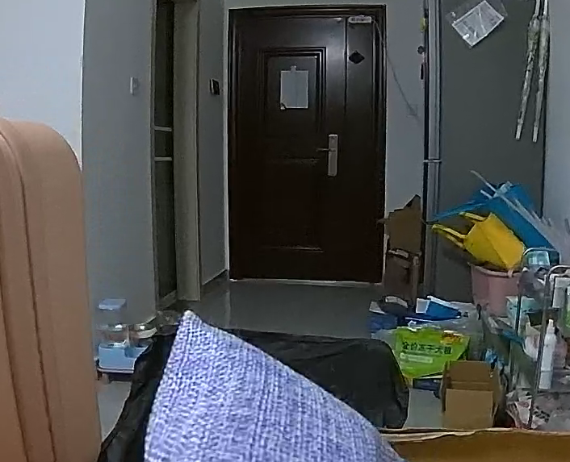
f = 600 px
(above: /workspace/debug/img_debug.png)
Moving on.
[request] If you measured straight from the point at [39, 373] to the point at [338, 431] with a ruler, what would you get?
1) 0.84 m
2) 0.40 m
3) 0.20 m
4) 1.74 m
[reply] 3)
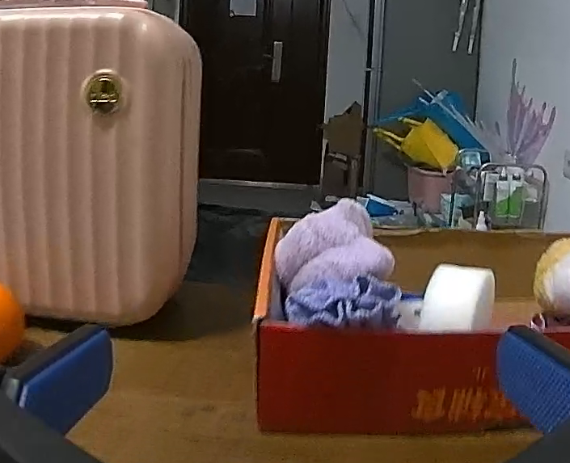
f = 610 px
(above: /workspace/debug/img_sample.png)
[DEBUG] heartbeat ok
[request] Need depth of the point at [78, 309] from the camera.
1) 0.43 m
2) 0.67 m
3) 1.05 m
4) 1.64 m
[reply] 1)
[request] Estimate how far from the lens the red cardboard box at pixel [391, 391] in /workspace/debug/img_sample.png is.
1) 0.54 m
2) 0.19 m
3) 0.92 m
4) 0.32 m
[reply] 4)
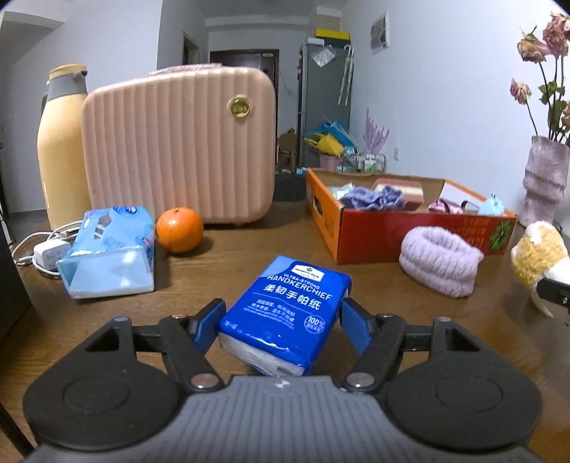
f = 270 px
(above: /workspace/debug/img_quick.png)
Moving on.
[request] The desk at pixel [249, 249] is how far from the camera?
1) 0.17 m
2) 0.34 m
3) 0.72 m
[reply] 2)
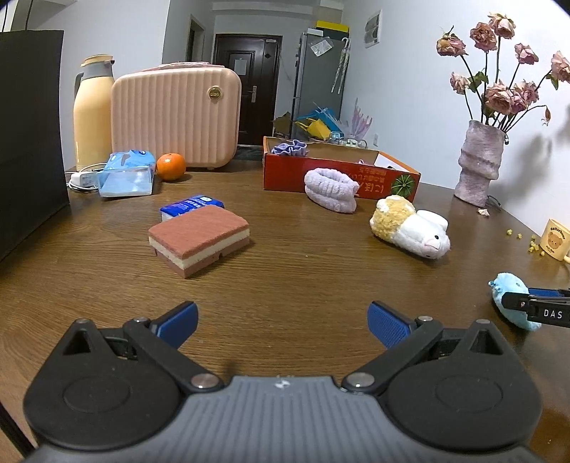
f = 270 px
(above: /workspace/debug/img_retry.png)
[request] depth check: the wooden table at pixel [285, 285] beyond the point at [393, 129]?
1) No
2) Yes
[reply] 1)
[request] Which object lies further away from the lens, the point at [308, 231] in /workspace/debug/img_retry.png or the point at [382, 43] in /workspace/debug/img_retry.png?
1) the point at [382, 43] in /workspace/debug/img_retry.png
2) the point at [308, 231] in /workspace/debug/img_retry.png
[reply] 1)
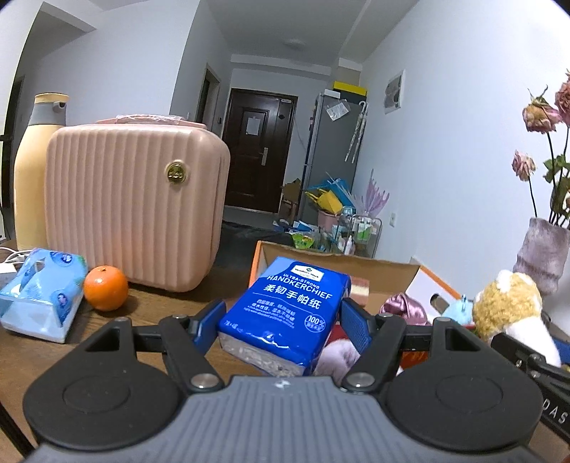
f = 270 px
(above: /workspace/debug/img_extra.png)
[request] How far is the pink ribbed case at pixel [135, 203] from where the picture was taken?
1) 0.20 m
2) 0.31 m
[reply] 2)
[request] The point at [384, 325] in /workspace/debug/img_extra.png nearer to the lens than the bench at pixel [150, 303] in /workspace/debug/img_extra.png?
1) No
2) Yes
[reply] 2)
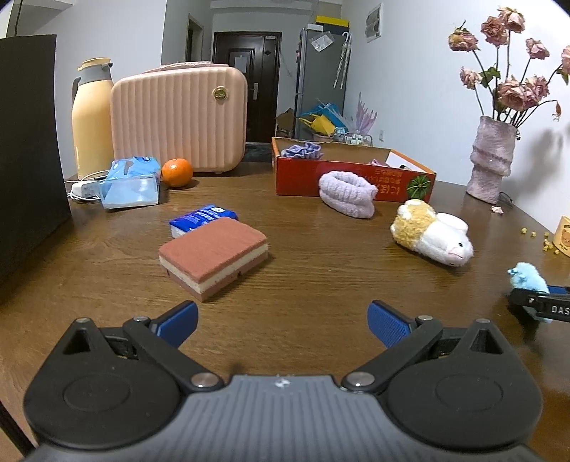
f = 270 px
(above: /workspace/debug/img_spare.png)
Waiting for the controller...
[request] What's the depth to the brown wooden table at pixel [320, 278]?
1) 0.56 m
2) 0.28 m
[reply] 2)
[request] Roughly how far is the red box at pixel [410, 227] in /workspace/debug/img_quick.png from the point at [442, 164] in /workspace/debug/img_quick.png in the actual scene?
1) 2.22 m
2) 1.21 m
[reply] 2)
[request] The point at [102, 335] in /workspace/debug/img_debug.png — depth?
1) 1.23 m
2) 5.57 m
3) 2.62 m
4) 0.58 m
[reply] 3)
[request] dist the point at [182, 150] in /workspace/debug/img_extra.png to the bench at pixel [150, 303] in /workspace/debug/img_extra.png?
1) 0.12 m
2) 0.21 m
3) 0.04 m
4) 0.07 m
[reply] 2)
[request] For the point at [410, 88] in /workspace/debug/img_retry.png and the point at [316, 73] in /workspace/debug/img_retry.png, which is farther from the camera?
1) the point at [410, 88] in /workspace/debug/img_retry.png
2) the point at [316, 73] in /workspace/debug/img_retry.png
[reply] 2)
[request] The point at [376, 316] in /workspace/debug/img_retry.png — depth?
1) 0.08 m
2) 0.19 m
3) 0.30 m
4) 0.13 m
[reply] 4)
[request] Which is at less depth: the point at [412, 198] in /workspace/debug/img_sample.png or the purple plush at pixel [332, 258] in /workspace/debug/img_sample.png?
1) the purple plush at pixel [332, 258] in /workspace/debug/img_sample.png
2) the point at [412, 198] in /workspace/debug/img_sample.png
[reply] 1)
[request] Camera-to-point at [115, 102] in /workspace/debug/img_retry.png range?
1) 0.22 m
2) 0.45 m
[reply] 2)
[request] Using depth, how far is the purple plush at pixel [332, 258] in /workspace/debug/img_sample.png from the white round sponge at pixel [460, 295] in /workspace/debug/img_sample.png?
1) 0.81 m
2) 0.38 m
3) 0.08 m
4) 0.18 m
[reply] 3)
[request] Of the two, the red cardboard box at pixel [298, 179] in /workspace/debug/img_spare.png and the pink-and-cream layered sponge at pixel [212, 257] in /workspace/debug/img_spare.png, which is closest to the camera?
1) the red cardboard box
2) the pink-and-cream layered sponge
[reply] 2)
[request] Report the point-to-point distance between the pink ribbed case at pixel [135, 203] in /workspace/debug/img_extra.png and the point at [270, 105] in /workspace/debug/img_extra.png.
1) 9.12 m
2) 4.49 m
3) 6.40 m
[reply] 2)
